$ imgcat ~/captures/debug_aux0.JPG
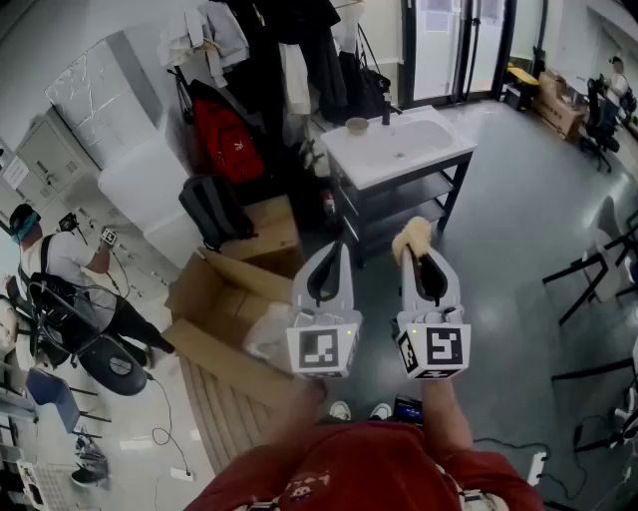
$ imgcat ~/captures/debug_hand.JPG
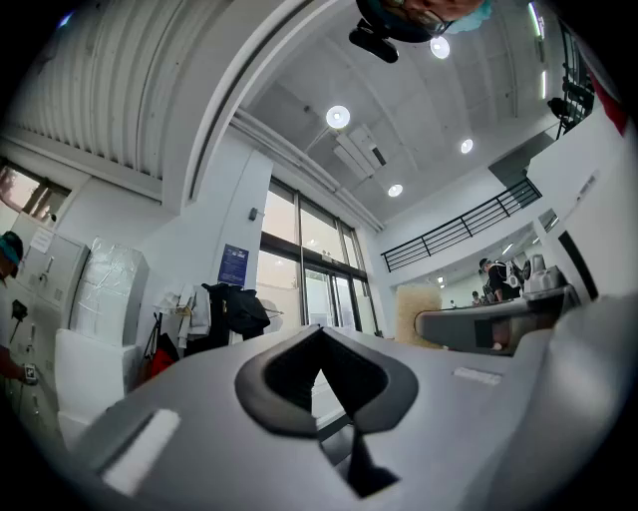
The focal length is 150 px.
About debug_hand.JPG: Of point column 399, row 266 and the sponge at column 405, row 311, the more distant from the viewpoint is point column 399, row 266.
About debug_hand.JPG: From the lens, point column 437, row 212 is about 4.7m away.
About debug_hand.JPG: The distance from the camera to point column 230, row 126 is 2.3m.
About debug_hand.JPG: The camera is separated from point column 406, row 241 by 5.2m.
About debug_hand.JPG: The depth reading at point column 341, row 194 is 4.5m.
